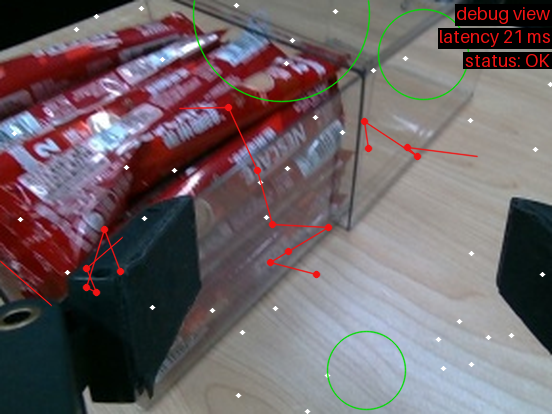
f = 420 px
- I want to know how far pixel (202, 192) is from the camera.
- 145mm
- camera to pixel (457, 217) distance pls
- 255mm
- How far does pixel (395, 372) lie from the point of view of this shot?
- 194mm
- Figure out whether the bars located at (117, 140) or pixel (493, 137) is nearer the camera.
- the bars located at (117, 140)
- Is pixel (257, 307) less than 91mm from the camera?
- no
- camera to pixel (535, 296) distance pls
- 80mm
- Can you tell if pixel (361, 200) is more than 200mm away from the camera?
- yes
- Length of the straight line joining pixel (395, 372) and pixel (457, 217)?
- 111mm
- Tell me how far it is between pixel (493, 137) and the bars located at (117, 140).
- 270mm
